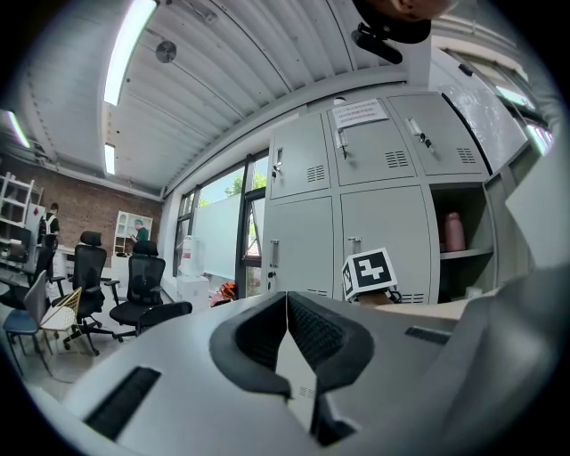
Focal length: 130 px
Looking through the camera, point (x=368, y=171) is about 380 mm away.
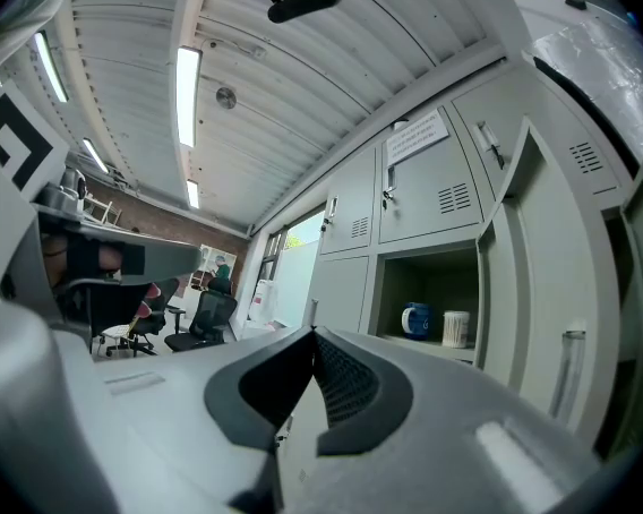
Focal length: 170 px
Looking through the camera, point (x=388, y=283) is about 446 mm away.
